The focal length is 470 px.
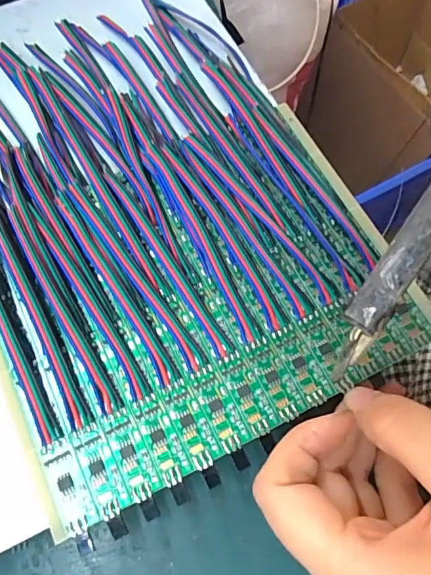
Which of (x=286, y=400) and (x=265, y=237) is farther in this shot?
(x=265, y=237)

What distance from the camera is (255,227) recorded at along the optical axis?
0.666 ft

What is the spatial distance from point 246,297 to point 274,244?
0.03 m

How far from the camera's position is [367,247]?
19.8 cm

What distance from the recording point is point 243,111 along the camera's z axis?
0.716 ft

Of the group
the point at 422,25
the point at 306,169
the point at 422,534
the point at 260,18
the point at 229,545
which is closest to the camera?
the point at 422,534

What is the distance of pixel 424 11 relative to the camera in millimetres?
1026

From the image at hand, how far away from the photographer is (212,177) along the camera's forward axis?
207mm

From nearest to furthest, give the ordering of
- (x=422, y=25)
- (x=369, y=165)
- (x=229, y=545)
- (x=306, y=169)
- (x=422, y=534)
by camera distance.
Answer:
(x=422, y=534) → (x=229, y=545) → (x=306, y=169) → (x=369, y=165) → (x=422, y=25)

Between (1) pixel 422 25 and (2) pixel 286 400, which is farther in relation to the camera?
(1) pixel 422 25

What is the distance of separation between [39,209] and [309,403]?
138 mm

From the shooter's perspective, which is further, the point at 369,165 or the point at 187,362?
the point at 369,165

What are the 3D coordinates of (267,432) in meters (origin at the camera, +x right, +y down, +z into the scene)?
(0.019, 0.054, 0.172)

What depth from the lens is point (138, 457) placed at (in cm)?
16.9

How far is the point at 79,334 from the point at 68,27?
0.16 meters

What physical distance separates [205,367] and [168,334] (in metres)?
0.02

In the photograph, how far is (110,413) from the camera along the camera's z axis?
17.4cm

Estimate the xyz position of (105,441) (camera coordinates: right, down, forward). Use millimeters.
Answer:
(-41, 57, 171)

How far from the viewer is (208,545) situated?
0.625 feet

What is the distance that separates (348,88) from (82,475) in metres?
0.95

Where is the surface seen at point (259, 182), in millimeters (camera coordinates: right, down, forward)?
(20, -47, 212)

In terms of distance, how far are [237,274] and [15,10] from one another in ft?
0.64

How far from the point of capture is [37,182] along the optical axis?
0.21 m
